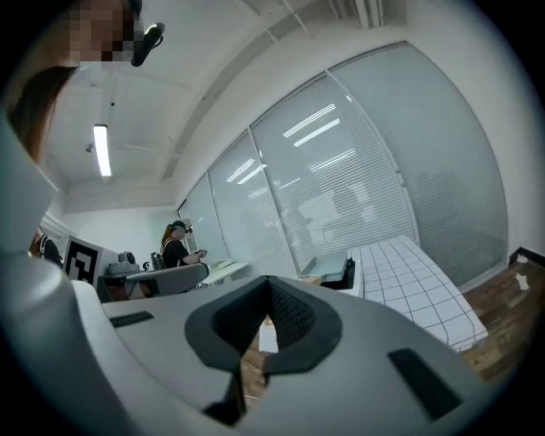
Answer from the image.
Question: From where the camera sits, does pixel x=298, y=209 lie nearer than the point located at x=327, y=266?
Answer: Nope

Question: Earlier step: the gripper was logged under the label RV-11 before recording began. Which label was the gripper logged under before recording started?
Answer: It was logged under the label RV-11.

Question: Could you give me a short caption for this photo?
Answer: A fisheye view over a gripper in a bright room with glass partitions and people at work.

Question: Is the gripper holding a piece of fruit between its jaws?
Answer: No, there is no fruit between the jaws.

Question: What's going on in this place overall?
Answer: A wide fisheye camera looks past a grey gripper with dark jaws into a white-walled room. Glass panels with blinds line one side, and a table with a white grid-patterned top stands near them. Someone in dark clothing is at a table farther back, and another person is partly visible close to the camera.

